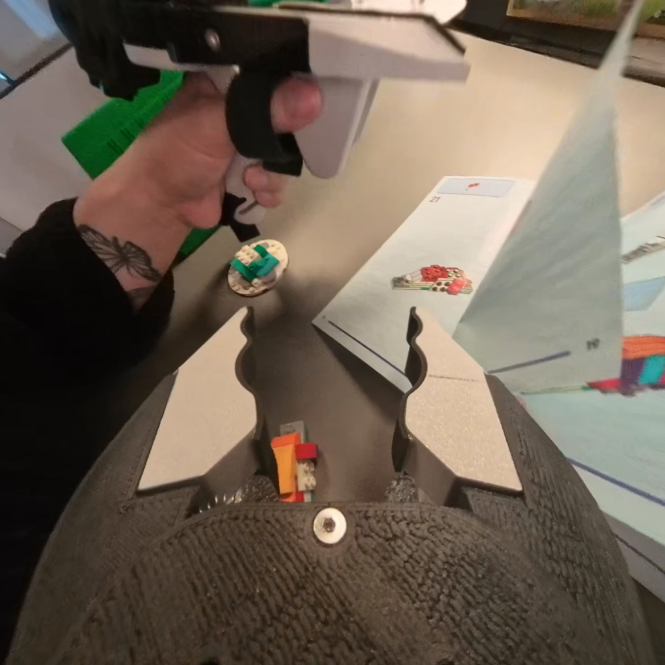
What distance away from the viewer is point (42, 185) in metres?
2.16

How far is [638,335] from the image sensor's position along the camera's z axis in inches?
5.36

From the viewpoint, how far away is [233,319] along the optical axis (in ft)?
0.39

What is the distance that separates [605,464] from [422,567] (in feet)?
0.43

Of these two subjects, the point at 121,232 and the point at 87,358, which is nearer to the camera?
the point at 121,232

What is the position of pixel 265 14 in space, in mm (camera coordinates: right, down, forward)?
(-24, -113, 99)

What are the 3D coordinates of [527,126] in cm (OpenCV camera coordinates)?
(16.7, -17.6, 23.9)

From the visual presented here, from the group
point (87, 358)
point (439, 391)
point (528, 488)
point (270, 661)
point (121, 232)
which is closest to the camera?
point (270, 661)

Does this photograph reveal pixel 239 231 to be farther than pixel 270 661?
Yes

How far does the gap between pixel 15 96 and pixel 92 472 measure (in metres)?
3.09

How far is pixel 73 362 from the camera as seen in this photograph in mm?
223

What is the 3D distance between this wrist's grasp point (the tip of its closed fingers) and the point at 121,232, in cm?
14.2

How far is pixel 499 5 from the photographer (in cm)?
33.6

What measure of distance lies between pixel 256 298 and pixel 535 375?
0.21 meters

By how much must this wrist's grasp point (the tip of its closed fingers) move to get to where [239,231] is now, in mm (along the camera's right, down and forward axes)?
(-78, -71, 81)

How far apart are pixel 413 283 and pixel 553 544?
17.1cm

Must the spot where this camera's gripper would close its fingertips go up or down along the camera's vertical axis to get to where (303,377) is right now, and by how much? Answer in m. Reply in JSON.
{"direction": "down", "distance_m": 0.046}

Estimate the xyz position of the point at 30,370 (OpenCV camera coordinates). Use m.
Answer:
(-0.213, 0.027, 0.196)

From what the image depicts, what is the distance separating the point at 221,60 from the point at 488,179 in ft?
0.68

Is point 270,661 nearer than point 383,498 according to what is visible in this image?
Yes

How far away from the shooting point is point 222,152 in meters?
0.15

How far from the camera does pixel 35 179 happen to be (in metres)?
2.13

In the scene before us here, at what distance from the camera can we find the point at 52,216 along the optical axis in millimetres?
174

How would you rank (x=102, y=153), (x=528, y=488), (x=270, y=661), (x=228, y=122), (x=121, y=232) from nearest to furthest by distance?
(x=270, y=661), (x=528, y=488), (x=228, y=122), (x=121, y=232), (x=102, y=153)

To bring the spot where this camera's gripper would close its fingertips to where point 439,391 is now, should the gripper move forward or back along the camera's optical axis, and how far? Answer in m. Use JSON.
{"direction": "back", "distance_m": 0.070}

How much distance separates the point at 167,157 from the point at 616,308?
22.2 centimetres

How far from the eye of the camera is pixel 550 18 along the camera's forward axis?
0.29 m
